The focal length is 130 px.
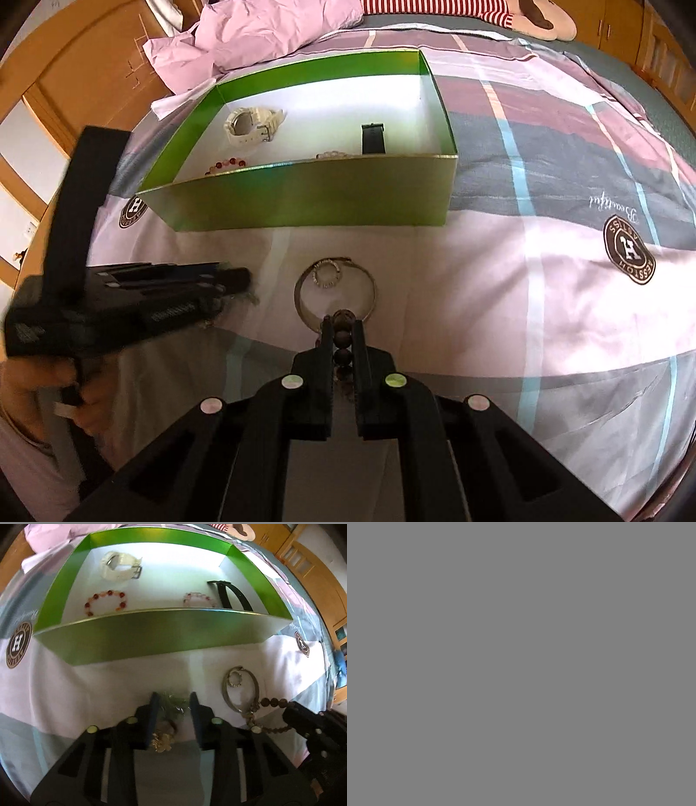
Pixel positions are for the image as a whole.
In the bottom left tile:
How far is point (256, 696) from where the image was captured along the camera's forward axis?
0.496 feet

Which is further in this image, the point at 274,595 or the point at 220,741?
the point at 274,595

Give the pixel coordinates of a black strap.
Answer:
[229, 594]

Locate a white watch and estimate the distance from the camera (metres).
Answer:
(120,566), 0.173 metres

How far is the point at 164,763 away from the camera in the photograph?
105 millimetres

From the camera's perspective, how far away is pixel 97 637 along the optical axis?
0.079 metres

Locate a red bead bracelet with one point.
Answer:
[106,602]

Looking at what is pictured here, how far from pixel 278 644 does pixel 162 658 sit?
8.92 inches

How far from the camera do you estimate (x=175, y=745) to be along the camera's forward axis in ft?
0.375

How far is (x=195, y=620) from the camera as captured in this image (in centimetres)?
8.9

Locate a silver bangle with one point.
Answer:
[241,688]

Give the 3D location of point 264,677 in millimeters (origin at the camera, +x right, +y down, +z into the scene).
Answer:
(137, 24, 165)

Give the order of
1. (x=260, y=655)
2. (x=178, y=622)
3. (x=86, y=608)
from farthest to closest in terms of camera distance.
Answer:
(x=260, y=655), (x=86, y=608), (x=178, y=622)

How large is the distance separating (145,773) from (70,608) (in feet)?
0.641

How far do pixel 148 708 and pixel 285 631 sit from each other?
12.85 inches

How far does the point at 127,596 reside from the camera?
156 mm

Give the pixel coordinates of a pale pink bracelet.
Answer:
(199, 596)

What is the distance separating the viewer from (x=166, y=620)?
0.082 meters

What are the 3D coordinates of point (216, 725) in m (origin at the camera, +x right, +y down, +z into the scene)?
(0.027, 0.040, 0.074)

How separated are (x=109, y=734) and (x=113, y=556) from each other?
21.5cm

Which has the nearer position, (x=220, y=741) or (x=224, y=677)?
(x=220, y=741)

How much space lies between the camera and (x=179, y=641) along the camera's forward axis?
0.396ft

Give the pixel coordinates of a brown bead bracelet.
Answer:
(274, 701)
